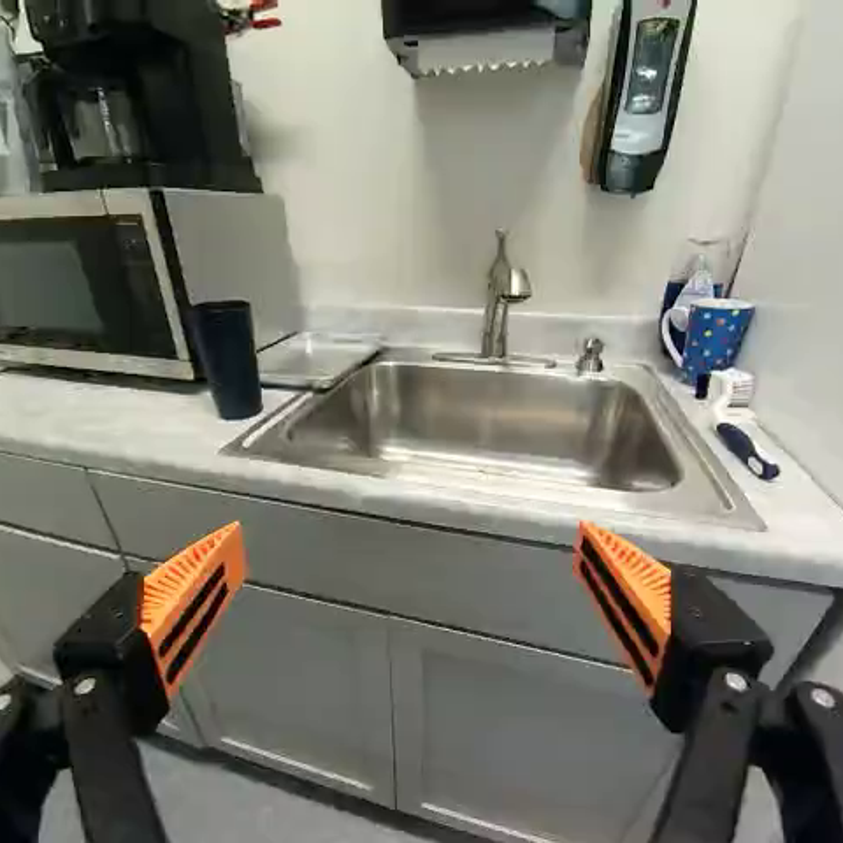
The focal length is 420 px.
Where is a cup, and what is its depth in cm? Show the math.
Location: (227, 364)
Edge pixels: (200, 364), (256, 355)
Span in pixels = √((256 − 200)² + (364 − 355)²) = 57 px
Physical span ≈ 8.1 cm
Depth = focal length × physical span / span in pixels = 420 × 8.1 / 57 = 59.7 cm
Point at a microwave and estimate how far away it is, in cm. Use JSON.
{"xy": [57, 283], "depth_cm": 70.5}
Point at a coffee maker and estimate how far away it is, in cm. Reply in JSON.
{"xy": [118, 97], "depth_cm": 68.4}
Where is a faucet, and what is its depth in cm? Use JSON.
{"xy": [497, 301], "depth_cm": 79.6}
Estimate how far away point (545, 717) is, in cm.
58.3
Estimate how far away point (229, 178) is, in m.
0.78
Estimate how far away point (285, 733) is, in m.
0.80
